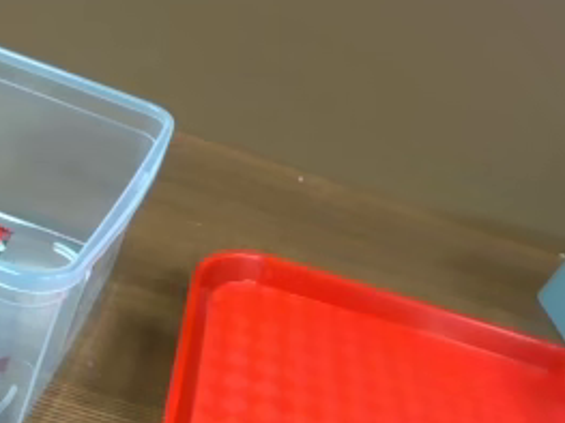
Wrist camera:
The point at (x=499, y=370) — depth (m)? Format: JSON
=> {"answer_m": 0.459}
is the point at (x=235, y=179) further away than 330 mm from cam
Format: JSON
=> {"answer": true}
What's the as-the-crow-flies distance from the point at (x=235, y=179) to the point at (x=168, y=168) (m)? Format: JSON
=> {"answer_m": 0.057}
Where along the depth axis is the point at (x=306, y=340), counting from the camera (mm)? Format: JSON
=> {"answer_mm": 411}
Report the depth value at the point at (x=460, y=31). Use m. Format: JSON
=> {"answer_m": 0.576}
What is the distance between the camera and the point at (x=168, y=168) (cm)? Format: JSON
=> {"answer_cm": 54.0}
